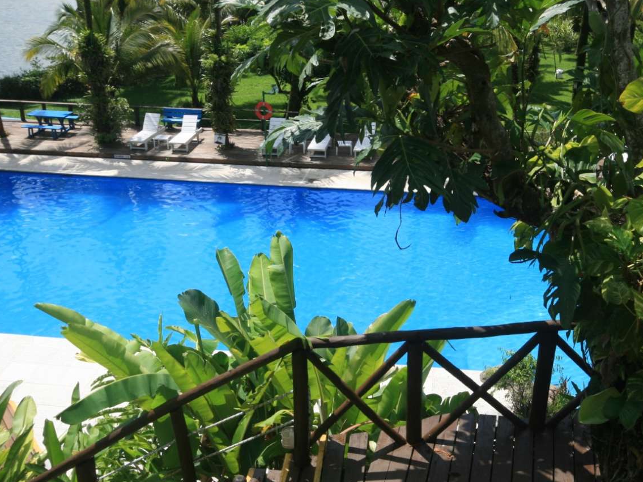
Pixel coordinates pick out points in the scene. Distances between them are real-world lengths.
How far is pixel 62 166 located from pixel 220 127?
11.3ft

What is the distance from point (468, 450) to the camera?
4.26 metres

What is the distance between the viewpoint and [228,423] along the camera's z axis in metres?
4.84

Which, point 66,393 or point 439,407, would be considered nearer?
point 439,407

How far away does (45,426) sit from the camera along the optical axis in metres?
5.20

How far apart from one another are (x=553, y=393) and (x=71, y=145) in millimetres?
13244

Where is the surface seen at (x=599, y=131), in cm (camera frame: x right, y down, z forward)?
(126, -50, 335)

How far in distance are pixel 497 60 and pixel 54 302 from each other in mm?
8935

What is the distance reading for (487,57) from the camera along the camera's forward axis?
153 inches

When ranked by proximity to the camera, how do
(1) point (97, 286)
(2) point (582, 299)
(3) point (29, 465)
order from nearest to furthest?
(2) point (582, 299) < (3) point (29, 465) < (1) point (97, 286)

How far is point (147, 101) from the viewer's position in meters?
22.0

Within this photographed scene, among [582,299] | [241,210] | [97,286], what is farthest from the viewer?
[241,210]

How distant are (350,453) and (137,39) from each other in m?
18.5

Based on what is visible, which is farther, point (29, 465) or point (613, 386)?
point (29, 465)

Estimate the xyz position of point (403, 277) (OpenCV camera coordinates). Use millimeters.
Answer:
(1312, 591, 11942)

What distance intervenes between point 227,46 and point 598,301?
14.1 metres

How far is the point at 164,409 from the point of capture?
3.60 metres

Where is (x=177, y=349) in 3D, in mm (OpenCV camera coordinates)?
(-899, 677, 4682)

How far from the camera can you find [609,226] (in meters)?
2.98

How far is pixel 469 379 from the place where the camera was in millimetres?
4228

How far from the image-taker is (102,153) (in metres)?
16.6

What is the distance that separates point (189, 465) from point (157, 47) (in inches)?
723
